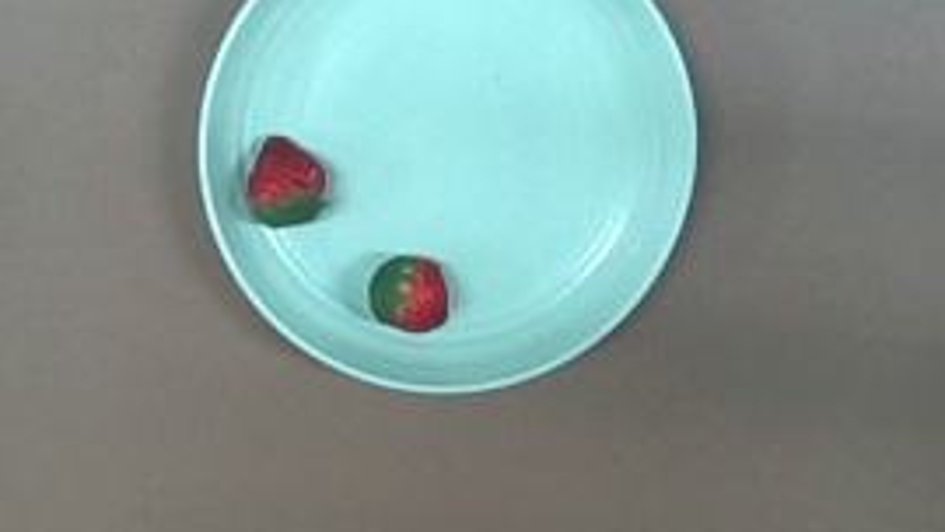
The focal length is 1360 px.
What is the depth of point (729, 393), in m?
0.595
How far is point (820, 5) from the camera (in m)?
0.563
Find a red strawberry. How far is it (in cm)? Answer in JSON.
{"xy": [292, 176], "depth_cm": 53.7}
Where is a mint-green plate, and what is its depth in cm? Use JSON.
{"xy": [484, 82], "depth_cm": 55.6}
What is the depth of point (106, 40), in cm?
54.8
